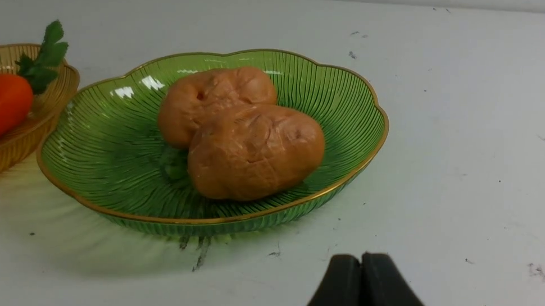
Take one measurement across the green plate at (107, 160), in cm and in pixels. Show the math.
Physical size ~ 23.5 cm
Edges: (36, 153), (386, 134)
Apparent size = sqrt((386 - 36)**2 + (153 - 134)**2) = 351 px
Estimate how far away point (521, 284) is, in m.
0.307
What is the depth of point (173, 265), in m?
0.314
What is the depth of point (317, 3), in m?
0.732
